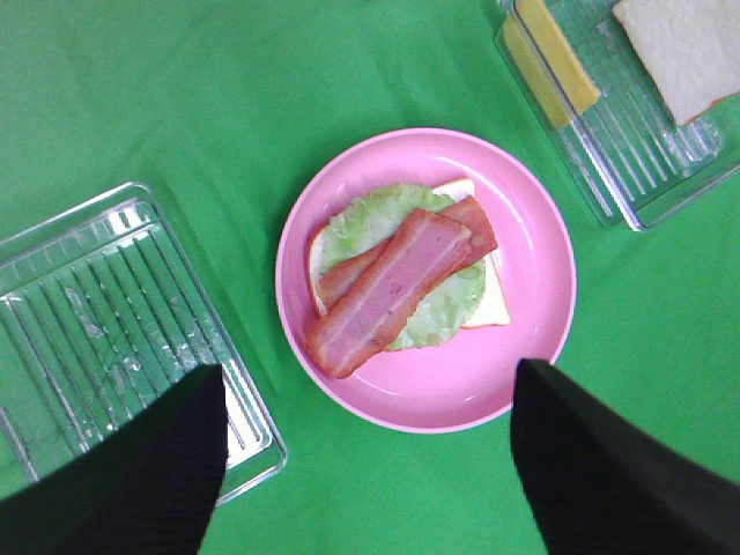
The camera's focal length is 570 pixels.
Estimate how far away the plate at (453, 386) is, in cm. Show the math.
True span: about 20.8 cm
Edges: (319, 386), (531, 173)
Span in the image = sqrt((531 - 319)^2 + (386 - 173)^2) = 301 px
Distance from the camera = focal length * true span / span in the image = 570 * 20.8 / 301 = 39.4 cm
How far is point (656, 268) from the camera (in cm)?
44.8
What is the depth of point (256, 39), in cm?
41.7
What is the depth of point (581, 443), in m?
0.089
